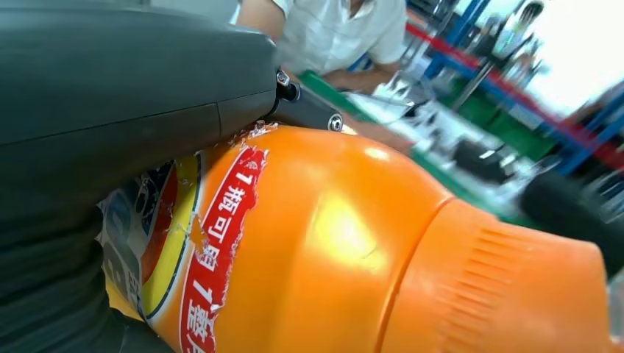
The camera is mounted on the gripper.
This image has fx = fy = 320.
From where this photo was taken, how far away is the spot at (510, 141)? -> approx. 1.62 metres
